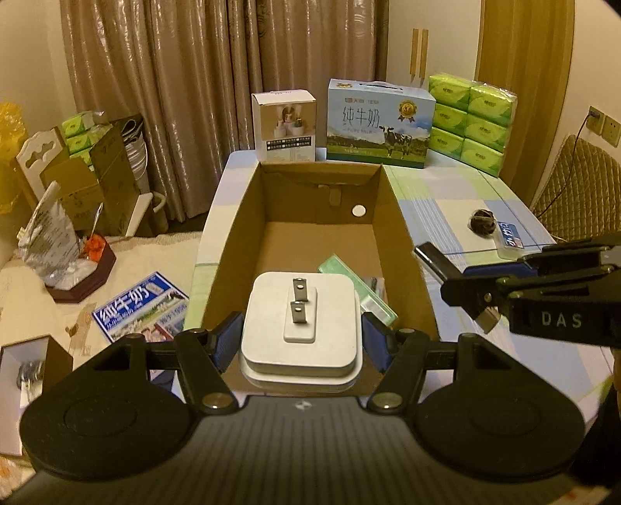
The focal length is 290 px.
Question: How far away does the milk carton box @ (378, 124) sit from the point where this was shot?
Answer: 67.2 cm

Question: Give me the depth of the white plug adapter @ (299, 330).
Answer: 12.3 cm

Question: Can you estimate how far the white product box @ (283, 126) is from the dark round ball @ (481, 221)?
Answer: 47.9 cm

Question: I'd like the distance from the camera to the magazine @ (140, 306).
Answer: 61.0 cm

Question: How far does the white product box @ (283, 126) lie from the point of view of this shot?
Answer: 62.6 cm

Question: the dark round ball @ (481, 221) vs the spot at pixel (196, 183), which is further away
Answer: The spot at pixel (196, 183)

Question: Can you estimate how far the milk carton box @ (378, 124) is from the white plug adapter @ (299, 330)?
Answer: 67.6 cm

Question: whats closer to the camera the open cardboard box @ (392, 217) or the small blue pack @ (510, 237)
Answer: The open cardboard box

